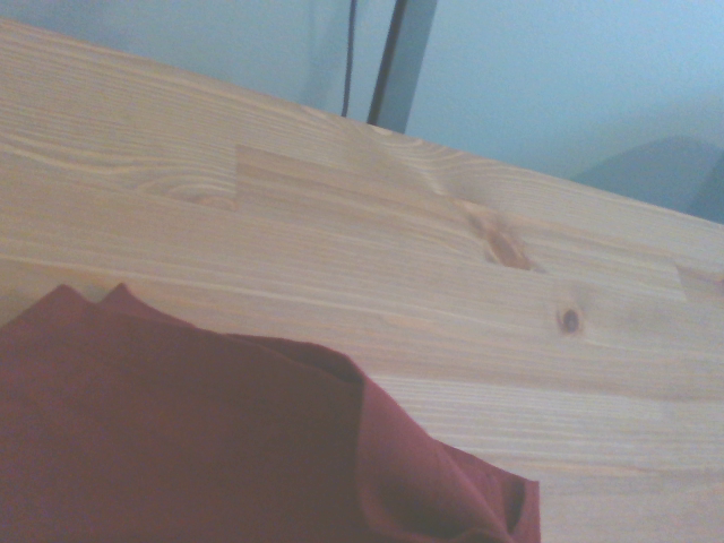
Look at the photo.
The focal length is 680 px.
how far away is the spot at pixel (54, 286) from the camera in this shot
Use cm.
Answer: 29.9 cm or so.
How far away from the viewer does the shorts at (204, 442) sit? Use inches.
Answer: Approximately 11.4 in.
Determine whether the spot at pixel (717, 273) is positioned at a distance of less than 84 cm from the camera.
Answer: yes
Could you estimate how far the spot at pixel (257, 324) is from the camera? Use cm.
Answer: 33.9 cm or so.
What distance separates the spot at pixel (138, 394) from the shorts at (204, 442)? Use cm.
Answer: They're about 3.4 cm apart.
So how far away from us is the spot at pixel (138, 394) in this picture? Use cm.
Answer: I'd estimate 28.8 cm.
